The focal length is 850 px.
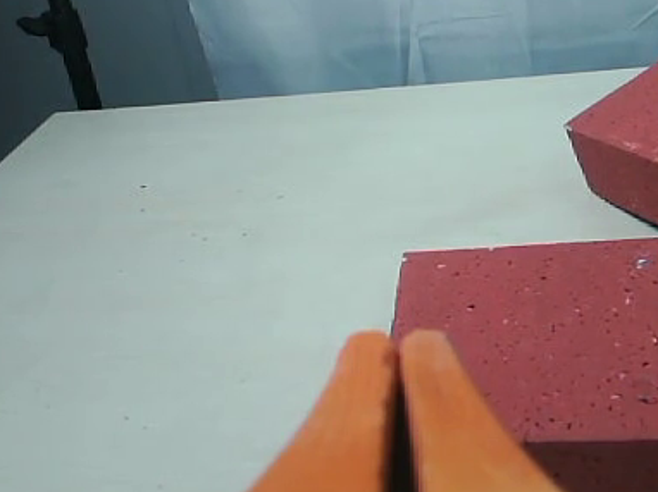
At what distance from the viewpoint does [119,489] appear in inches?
15.32

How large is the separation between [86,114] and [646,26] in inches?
19.34

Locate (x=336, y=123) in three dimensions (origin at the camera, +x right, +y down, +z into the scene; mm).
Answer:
(6, -97, 665)

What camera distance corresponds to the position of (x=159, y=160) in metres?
0.662

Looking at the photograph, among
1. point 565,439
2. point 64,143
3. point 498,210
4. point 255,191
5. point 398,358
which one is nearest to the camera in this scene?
point 398,358

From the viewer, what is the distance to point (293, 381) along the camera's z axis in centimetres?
42.5

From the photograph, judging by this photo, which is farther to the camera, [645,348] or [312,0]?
[312,0]

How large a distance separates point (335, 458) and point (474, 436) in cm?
1.5

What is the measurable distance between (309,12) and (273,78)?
0.075 metres

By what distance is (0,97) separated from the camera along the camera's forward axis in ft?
2.925

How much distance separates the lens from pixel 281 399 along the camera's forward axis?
41.6 cm

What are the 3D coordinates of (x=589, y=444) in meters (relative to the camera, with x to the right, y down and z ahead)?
(0.091, 0.069, 0.297)

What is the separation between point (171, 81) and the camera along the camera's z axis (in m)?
0.825

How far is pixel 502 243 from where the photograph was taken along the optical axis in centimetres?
49.0

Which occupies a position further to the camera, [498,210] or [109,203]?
[109,203]

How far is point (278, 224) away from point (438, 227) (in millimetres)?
106

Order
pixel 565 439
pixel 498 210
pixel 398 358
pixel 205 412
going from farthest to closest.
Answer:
pixel 498 210 → pixel 205 412 → pixel 565 439 → pixel 398 358

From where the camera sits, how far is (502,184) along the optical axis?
544 millimetres

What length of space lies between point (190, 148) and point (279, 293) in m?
0.225

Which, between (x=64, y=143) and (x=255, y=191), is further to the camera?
(x=64, y=143)

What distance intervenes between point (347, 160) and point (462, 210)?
0.117 meters

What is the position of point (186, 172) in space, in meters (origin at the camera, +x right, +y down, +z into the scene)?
(-0.105, -0.055, 0.638)

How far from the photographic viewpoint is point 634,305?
347 millimetres
